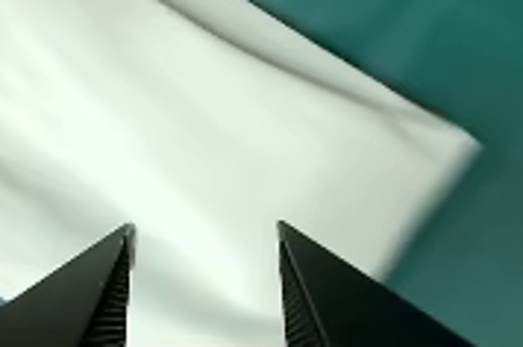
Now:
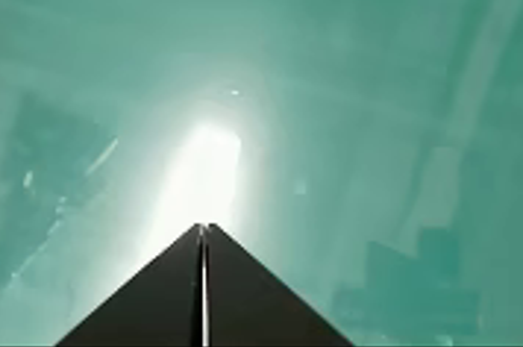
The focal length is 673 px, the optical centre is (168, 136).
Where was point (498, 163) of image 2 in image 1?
out of view
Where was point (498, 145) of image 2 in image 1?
out of view
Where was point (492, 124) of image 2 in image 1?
out of view
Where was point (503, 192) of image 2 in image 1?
out of view
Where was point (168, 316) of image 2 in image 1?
on the gripper
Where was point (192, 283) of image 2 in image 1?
on the gripper
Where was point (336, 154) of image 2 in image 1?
out of view
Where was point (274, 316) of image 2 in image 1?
on the gripper
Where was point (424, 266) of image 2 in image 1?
out of view
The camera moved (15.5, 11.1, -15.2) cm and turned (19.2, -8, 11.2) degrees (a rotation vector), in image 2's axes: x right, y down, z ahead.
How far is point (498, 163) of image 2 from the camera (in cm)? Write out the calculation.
Match in image 1: out of view, so can't triangulate
Depth by eye ~ 33.7 cm
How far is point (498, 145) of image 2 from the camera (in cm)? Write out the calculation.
Match in image 1: out of view, so can't triangulate
Depth by eye ~ 33.9 cm
